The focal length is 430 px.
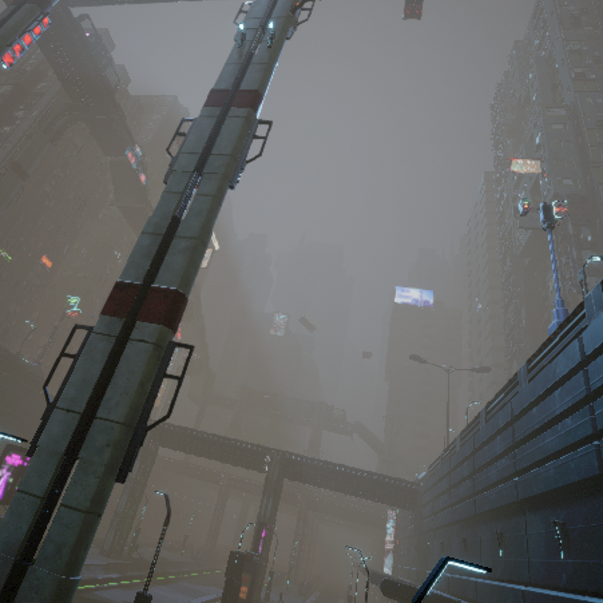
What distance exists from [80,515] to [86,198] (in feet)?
203

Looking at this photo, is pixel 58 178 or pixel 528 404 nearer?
pixel 528 404

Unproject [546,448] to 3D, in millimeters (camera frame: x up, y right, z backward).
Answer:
(-4312, 7294, -14339)

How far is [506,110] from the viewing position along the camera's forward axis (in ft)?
252

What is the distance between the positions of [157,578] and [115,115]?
1955 inches

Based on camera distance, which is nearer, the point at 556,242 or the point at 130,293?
the point at 130,293

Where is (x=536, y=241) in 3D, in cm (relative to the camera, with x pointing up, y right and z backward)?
(773, 2801, -5421)

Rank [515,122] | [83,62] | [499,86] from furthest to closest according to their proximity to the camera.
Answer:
[499,86] → [515,122] → [83,62]

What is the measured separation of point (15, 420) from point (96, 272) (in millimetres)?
30173

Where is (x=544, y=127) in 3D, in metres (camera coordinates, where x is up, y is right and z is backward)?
(20.93, 28.45, -51.75)

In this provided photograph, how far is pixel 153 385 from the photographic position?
1061 cm

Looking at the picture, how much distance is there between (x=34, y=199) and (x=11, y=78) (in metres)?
17.8

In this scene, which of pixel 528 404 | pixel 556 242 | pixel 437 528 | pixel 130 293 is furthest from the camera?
pixel 556 242

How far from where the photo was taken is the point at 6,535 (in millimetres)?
9009

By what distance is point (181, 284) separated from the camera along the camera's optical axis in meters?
11.7

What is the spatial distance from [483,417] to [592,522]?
11827 mm

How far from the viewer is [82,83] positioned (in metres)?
42.6

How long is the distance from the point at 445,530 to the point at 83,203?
5943 centimetres

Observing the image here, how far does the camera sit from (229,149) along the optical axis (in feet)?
46.4

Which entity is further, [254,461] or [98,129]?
[98,129]

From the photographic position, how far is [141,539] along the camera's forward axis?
66.6 meters

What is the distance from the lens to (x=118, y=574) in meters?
36.4

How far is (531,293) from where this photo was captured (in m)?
58.3
